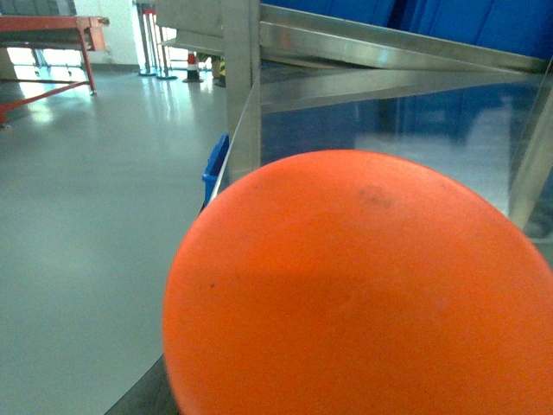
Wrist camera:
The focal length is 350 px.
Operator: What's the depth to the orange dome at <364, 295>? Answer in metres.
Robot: Approximately 0.061 m.
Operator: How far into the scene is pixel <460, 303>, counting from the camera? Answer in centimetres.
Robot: Maybe 6.0 cm.
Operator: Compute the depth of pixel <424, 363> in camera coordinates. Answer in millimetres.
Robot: Close to 55 mm.
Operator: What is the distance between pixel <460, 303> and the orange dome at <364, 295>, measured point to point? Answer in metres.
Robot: About 0.016 m, straight-line.
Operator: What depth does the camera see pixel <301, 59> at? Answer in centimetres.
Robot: It's roughly 66.8 cm from the lens.
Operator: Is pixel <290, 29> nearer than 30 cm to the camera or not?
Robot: Nope.
